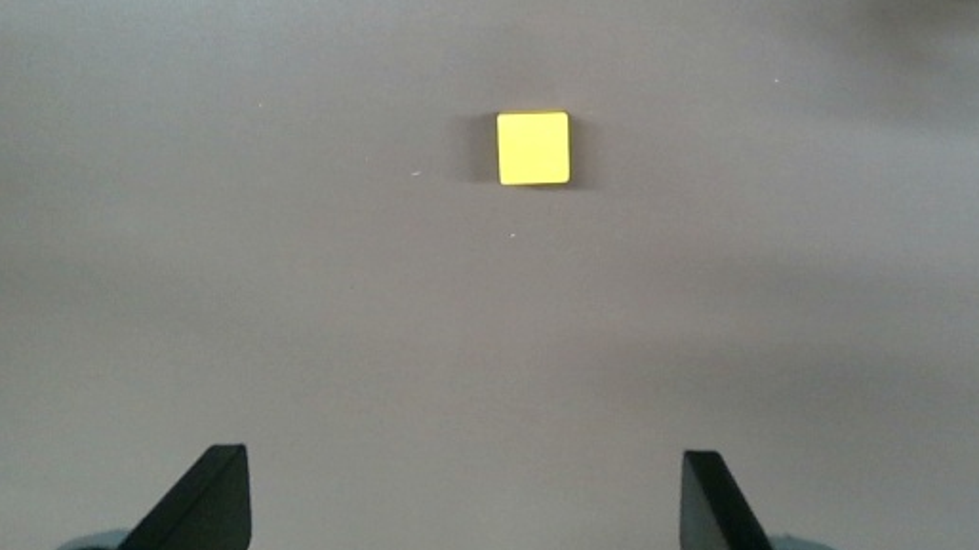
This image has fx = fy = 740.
[request] On which side, left or right, of the fingers is the yellow block seen at column 536, row 141?
[reply] Right.
[request] For this image, determine the depth of the yellow block seen at column 536, row 141.
[reply] The camera is 52.2 centimeters from the yellow block seen at column 536, row 141.
[request] Determine, in the wrist camera frame, whether the TCP must shift up or down to point straight at the yellow block seen at column 536, row 141.
[reply] Nudge it up.
